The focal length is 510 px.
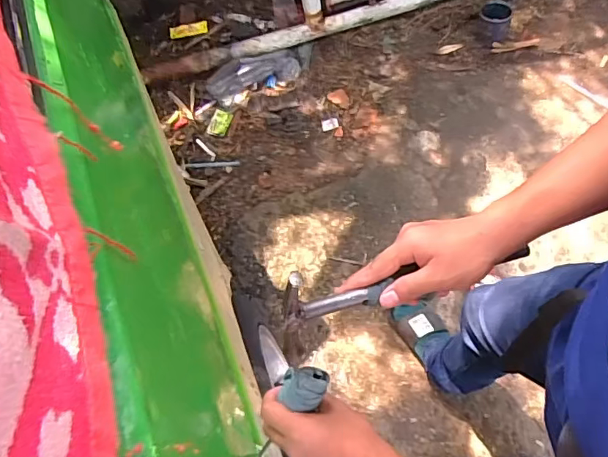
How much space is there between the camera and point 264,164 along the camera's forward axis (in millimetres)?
1516

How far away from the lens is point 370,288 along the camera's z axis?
0.458 metres

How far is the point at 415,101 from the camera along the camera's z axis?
1502 millimetres

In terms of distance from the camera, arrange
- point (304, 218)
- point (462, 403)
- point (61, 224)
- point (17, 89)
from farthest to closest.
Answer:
point (304, 218) → point (462, 403) → point (17, 89) → point (61, 224)

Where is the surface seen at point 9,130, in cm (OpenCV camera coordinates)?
(-23.3, -7.8, 42.0)

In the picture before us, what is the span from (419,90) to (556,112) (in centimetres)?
40.8

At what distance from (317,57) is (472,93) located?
494mm

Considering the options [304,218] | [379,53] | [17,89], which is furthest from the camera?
[379,53]

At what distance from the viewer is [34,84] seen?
47.2cm

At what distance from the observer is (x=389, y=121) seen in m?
1.489

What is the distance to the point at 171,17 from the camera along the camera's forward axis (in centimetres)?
166.8

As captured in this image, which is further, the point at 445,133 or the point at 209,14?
the point at 209,14

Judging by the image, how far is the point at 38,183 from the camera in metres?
0.414

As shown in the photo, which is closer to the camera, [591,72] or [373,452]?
[373,452]

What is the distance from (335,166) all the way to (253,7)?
0.625m

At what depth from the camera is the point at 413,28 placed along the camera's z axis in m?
1.587

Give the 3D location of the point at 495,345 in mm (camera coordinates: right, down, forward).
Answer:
(277, 167, 721)

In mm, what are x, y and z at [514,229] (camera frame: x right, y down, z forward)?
(182, 0, 427)

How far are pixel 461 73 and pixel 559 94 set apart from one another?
294mm

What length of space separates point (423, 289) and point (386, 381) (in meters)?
0.880

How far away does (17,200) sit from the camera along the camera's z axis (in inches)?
15.09

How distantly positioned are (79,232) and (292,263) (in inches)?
38.30

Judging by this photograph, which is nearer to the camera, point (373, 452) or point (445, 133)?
point (373, 452)
